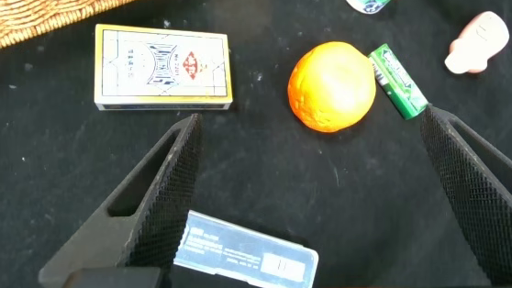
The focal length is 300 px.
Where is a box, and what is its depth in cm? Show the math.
Location: (161, 66)
Opposite edges: (163, 29), (163, 109)
Apparent size = 109 - 29 = 80 px
Actual size: about 6.3 cm
Depth = focal length * actual size / apparent size = 300 * 6.3 / 80 = 23.6 cm
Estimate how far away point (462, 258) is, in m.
0.298
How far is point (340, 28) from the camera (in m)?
0.317
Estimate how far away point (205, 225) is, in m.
0.210
